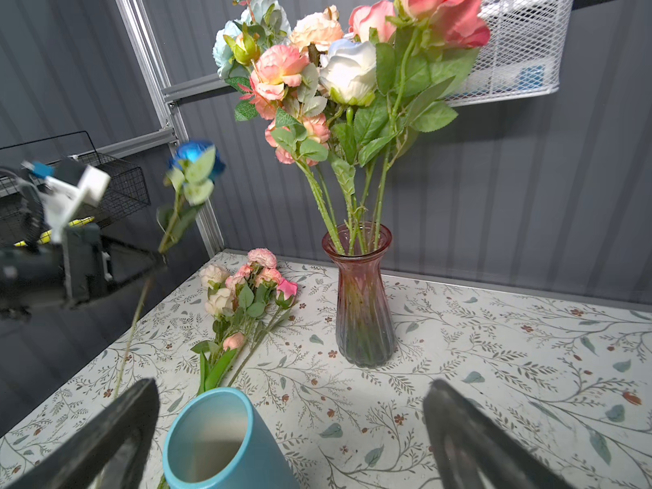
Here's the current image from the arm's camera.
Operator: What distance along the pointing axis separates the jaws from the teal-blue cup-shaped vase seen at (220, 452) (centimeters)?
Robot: Around 8 centimeters to go.
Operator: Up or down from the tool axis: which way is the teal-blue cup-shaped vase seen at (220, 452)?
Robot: You'd move down.
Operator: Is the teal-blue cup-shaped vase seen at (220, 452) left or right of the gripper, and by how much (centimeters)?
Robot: Maybe 7 centimeters left.
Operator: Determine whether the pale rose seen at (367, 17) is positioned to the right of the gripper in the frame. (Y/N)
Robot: Y
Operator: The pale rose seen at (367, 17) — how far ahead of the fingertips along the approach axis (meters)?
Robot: It's 0.33 meters.
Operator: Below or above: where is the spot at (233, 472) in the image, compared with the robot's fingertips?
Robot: The spot at (233, 472) appears below the robot's fingertips in the image.
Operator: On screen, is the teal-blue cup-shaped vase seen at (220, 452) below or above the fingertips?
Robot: In the picture, the teal-blue cup-shaped vase seen at (220, 452) is below the fingertips.
